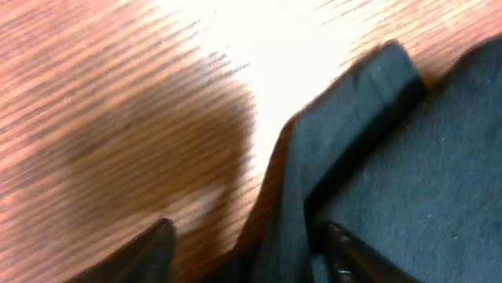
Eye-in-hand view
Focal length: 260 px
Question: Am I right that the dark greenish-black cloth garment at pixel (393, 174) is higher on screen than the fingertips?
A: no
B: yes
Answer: B

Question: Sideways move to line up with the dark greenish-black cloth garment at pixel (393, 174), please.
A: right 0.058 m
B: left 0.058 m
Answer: A

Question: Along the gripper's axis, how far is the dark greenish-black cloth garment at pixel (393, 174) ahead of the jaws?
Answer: 0.016 m

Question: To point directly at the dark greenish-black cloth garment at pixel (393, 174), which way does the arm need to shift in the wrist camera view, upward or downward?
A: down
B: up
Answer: B

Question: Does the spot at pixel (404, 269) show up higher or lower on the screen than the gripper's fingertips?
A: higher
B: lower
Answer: B

